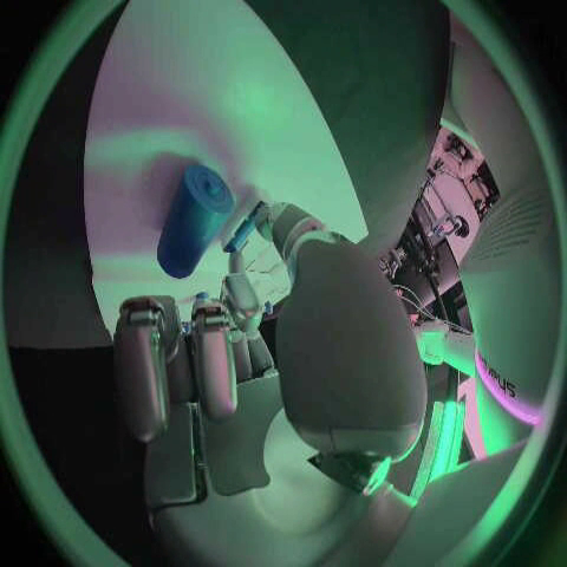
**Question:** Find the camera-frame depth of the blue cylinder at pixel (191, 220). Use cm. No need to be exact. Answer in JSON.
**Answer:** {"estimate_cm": 8}

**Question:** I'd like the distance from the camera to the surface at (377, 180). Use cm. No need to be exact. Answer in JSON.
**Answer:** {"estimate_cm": 17}

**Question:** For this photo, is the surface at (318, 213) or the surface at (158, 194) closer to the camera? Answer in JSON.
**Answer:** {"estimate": "surface at (158, 194)"}

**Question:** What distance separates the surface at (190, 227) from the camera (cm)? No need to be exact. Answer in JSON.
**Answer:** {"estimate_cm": 8}

